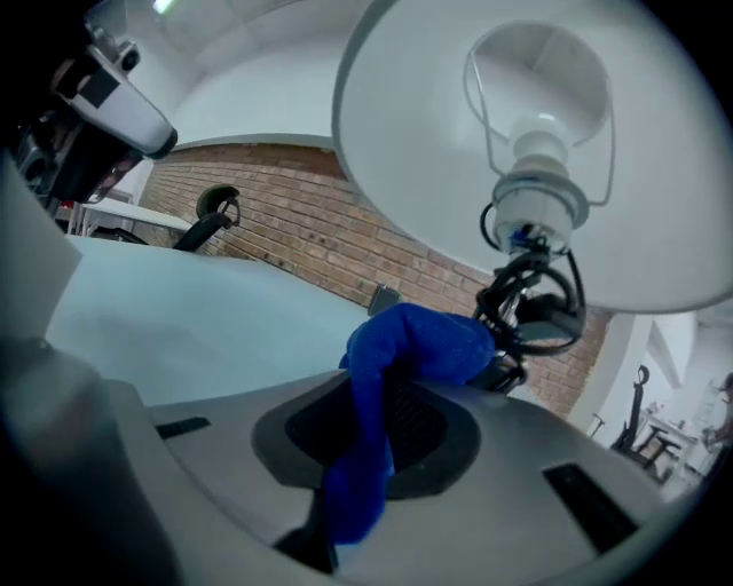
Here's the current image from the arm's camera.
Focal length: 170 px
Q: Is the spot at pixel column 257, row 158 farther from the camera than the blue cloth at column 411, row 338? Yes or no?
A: yes
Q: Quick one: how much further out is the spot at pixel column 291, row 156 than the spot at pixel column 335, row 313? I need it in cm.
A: approx. 29.3cm
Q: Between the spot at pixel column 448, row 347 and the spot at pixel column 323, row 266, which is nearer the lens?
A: the spot at pixel column 448, row 347
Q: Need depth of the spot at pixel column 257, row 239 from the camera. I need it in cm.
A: approx. 85.2cm
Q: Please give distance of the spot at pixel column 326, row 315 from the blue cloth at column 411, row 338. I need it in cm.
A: approx. 41.6cm
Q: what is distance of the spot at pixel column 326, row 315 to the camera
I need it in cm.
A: approx. 48.3cm
